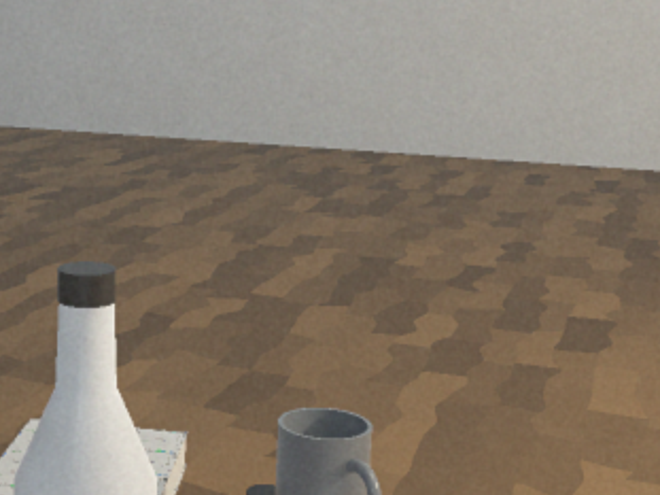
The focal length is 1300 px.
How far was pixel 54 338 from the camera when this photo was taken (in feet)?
5.08

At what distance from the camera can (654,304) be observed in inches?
73.41

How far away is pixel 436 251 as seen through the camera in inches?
83.64

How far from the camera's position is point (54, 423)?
654 millimetres

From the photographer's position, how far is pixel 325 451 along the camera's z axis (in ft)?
3.20
